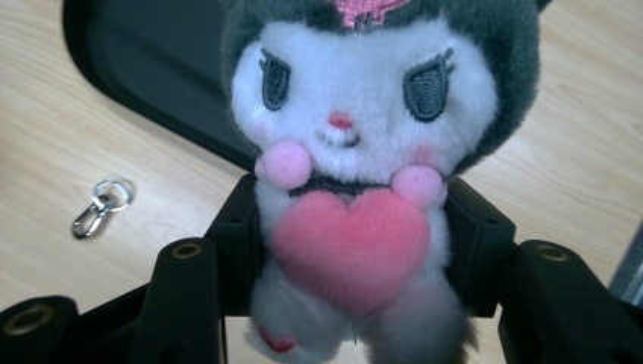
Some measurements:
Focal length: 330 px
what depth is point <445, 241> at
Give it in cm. 8.5
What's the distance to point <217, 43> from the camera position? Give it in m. 0.301
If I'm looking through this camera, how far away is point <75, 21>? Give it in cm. 28.9
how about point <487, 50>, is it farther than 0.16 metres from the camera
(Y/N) N.
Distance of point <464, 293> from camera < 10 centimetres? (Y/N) Y.
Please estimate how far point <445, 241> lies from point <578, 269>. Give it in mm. 28
